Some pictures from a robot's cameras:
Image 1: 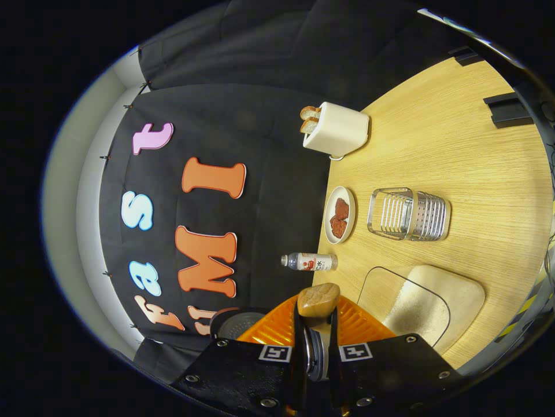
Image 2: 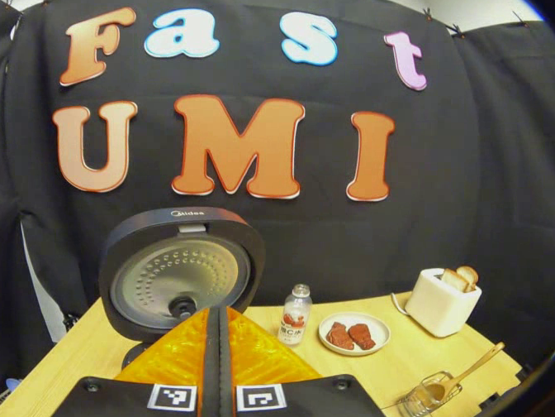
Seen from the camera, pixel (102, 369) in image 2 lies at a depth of 14.9 in.
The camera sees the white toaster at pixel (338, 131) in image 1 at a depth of 17.7 in.
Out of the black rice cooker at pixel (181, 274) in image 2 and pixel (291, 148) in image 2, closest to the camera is the black rice cooker at pixel (181, 274) in image 2.
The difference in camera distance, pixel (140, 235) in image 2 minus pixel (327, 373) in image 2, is -9.5 in.
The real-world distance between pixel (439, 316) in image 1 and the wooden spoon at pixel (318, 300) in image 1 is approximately 9.5 in.
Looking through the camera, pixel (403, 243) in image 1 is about 11.8 in away.
